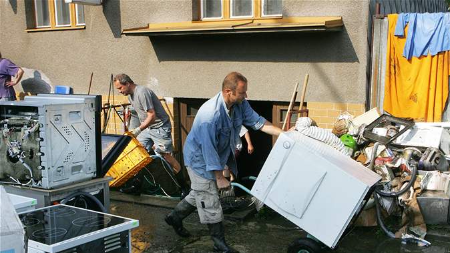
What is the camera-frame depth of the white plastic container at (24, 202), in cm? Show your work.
Opposite edges: (8, 195), (36, 201)
Actual size across the line of sight ≈ 20.0 cm
Size in the image = √((36 - 8)² + (201 - 195)²) = 29 px
Focal length ≈ 510 px
Distance from the camera = focal length × actual size / size in the image = 510 × 20.0 / 29 = 351.7 cm
